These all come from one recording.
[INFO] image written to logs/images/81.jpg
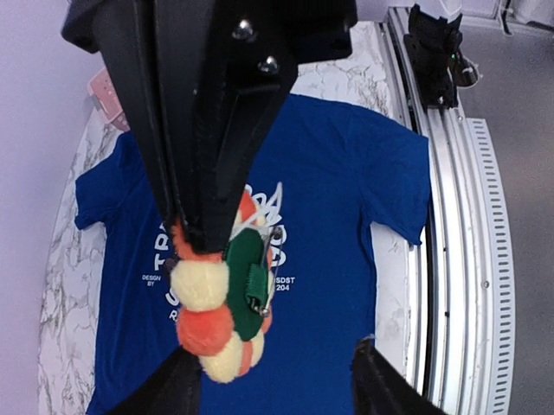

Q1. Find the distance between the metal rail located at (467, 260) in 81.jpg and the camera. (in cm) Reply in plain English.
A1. In camera coordinates, the metal rail located at (467, 260) in 81.jpg has a depth of 35.2 centimetres.

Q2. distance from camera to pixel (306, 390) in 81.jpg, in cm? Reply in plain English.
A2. Along the camera's viewing axis, pixel (306, 390) in 81.jpg is 33.3 centimetres out.

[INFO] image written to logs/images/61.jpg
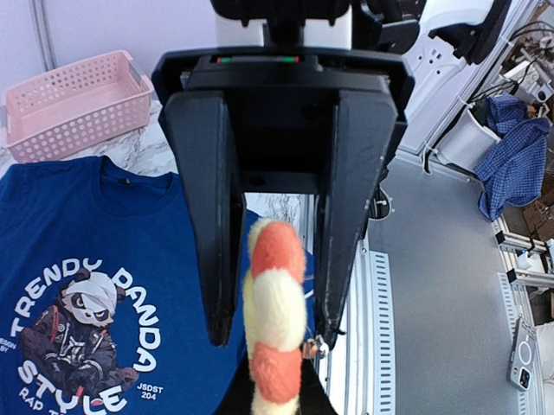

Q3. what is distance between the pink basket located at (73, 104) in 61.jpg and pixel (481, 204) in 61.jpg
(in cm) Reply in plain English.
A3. Pixel (481, 204) in 61.jpg lies at a distance from the pink basket located at (73, 104) in 61.jpg of about 102.8 centimetres.

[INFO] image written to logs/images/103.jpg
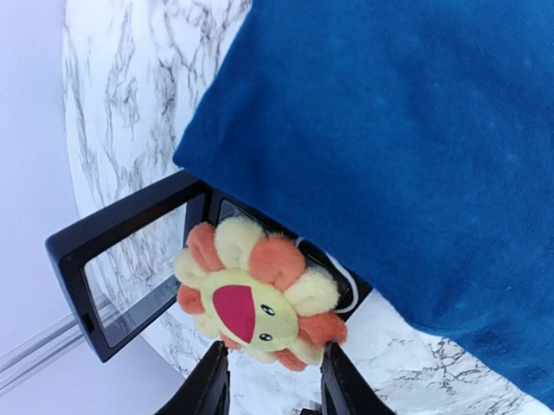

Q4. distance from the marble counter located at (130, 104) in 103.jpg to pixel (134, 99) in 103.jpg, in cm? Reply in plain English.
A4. The 3D distance between the marble counter located at (130, 104) in 103.jpg and pixel (134, 99) in 103.jpg comes to 0.6 centimetres.

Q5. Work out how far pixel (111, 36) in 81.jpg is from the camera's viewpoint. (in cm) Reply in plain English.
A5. Along the camera's viewing axis, pixel (111, 36) in 81.jpg is 6.5 centimetres out.

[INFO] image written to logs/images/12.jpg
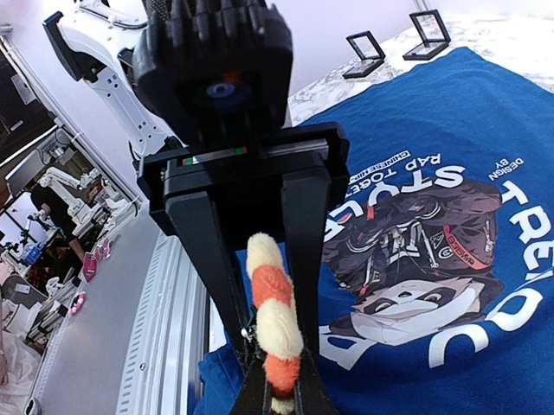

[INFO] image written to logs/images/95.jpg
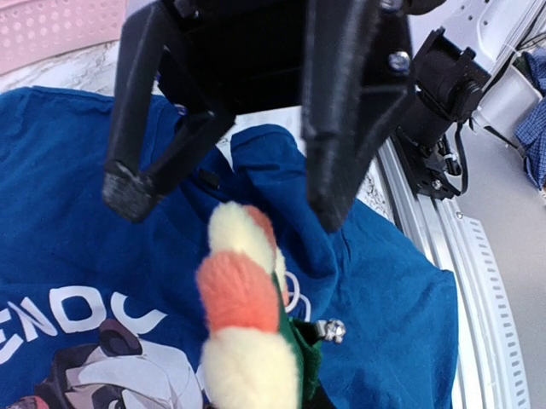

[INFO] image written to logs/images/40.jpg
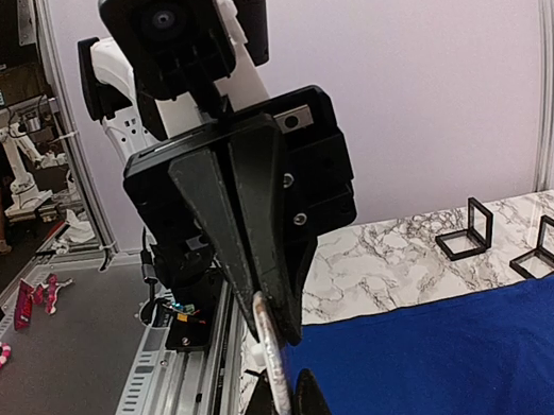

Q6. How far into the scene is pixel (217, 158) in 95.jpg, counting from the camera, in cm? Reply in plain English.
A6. Relative to the camera, pixel (217, 158) in 95.jpg sits at a depth of 21.4 centimetres.

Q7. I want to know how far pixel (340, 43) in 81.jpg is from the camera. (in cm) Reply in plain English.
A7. Relative to the camera, pixel (340, 43) in 81.jpg sits at a depth of 9.7 centimetres.

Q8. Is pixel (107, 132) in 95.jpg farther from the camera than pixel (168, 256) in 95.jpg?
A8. yes

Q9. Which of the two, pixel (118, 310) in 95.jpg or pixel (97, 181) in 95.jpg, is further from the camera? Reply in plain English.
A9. Measured from the camera, the farther of pixel (118, 310) in 95.jpg and pixel (97, 181) in 95.jpg is pixel (97, 181) in 95.jpg.

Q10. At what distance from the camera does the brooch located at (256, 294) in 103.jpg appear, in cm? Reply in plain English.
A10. The distance between the lens and the brooch located at (256, 294) in 103.jpg is 9.0 centimetres.

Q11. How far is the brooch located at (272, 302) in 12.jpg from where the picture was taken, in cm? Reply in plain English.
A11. The brooch located at (272, 302) in 12.jpg sits 7.8 centimetres from the camera.

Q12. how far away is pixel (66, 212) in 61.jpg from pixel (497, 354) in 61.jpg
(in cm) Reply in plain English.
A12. Between pixel (497, 354) in 61.jpg and pixel (66, 212) in 61.jpg, the distance is 83.0 centimetres.

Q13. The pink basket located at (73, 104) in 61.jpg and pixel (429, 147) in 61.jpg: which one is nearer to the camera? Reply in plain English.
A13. In the depth comparison of the pink basket located at (73, 104) in 61.jpg and pixel (429, 147) in 61.jpg, the closer one is the pink basket located at (73, 104) in 61.jpg.

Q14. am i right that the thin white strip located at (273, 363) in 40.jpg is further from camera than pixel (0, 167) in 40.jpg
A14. no

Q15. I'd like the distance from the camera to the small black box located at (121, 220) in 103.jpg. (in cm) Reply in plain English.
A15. The z-distance from the camera to the small black box located at (121, 220) in 103.jpg is 8.1 centimetres.

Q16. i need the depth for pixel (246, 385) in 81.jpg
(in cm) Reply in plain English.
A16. The camera is separated from pixel (246, 385) in 81.jpg by 35.1 centimetres.

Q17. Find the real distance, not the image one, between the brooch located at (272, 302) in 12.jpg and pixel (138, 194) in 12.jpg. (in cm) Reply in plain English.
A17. A string stretched from the brooch located at (272, 302) in 12.jpg to pixel (138, 194) in 12.jpg would measure 86.6 centimetres.

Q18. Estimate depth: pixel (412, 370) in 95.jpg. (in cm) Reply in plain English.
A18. The distance between the lens and pixel (412, 370) in 95.jpg is 15.9 centimetres.

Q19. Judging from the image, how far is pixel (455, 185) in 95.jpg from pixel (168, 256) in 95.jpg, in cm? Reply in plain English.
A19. The direct distance between pixel (455, 185) in 95.jpg and pixel (168, 256) in 95.jpg works out to 36.2 centimetres.

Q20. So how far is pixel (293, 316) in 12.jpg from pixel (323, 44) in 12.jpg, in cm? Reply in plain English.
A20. A string stretched from pixel (293, 316) in 12.jpg to pixel (323, 44) in 12.jpg would measure 77.3 centimetres.

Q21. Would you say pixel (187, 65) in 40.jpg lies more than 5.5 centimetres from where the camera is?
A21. yes

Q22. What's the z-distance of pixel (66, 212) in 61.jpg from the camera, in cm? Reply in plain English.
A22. The range from the camera to pixel (66, 212) in 61.jpg is 38.4 centimetres.

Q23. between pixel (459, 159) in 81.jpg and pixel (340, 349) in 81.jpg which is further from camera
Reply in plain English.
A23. When pixel (459, 159) in 81.jpg and pixel (340, 349) in 81.jpg are compared by camera distance, the farther is pixel (459, 159) in 81.jpg.

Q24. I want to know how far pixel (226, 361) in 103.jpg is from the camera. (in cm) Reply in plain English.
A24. The camera sees pixel (226, 361) in 103.jpg at a depth of 8.8 centimetres.

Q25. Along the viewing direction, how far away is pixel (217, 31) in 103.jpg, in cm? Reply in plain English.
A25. Relative to the camera, pixel (217, 31) in 103.jpg sits at a depth of 9.4 centimetres.

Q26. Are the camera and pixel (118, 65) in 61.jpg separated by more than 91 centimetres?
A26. no

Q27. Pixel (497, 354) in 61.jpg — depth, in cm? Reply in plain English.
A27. Pixel (497, 354) in 61.jpg has a depth from the camera of 42.2 centimetres.

